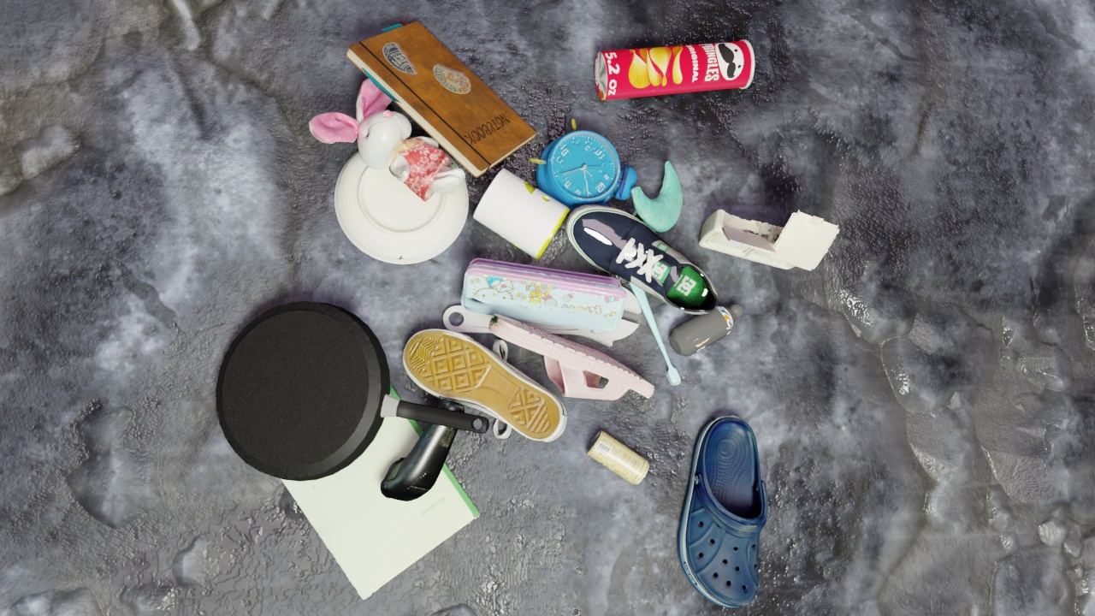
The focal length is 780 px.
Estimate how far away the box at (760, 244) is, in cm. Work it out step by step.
Opposite edges: (707, 218), (828, 250)
Actual span parallel to the image plane: about 16.8 cm
Span in the image = sqrt((828 - 707)^2 + (250 - 218)^2) = 125 px
Depth = focal length * actual span / span in the image = 780 * 16.8 / 125 = 104.8 cm
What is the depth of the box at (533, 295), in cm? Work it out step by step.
Opposite edges: (463, 285), (624, 309)
Actual span parallel to the image plane: about 21.7 cm
Span in the image = sqrt((624 - 463)^2 + (309 - 285)^2) = 163 px
Depth = focal length * actual span / span in the image = 780 * 21.7 / 163 = 103.8 cm
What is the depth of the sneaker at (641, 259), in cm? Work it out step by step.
Opposite edges: (566, 221), (716, 296)
Actual span parallel to the image plane: about 22.6 cm
Span in the image = sqrt((716 - 566)^2 + (296 - 221)^2) = 168 px
Depth = focal length * actual span / span in the image = 780 * 22.6 / 168 = 104.9 cm
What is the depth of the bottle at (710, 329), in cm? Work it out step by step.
Opposite edges: (671, 346), (742, 308)
Actual span parallel to the image plane: about 11.3 cm
Span in the image = sqrt((742 - 671)^2 + (346 - 308)^2) = 81 px
Depth = focal length * actual span / span in the image = 780 * 11.3 / 81 = 108.8 cm
